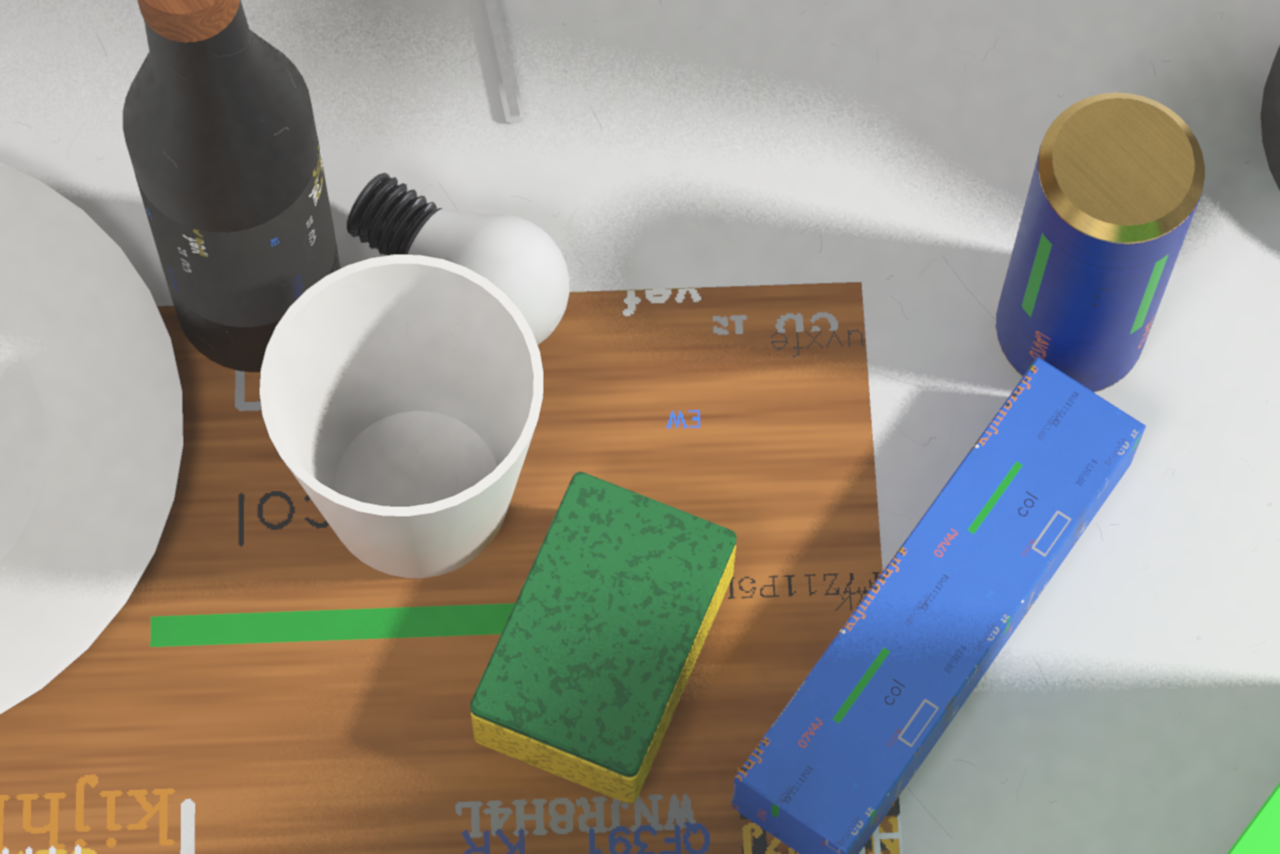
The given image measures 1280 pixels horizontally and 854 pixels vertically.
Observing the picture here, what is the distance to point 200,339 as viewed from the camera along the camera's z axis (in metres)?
1.162

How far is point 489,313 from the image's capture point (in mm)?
1090

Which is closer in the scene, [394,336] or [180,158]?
[180,158]

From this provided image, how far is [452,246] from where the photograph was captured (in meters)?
1.145

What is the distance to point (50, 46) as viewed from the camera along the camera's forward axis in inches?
48.10

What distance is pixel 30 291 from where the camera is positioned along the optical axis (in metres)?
1.174

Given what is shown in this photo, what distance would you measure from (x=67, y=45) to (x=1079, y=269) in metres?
0.389

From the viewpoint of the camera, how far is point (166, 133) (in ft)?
3.376

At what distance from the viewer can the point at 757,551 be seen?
1.151 m

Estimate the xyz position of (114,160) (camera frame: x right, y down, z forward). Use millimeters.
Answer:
(-189, -96, 1205)

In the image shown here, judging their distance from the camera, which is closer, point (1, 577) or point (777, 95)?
point (1, 577)

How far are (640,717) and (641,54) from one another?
0.267 m

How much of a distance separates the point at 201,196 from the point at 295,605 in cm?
16.6

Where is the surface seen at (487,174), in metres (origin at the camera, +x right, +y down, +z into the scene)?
(-0.055, -0.091, 1.204)

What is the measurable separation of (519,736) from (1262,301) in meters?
0.313

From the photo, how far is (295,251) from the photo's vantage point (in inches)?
43.32

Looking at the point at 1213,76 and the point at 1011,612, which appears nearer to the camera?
the point at 1011,612

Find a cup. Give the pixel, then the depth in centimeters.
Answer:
(405, 408), 116.2 centimeters

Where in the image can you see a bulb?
[468,245]
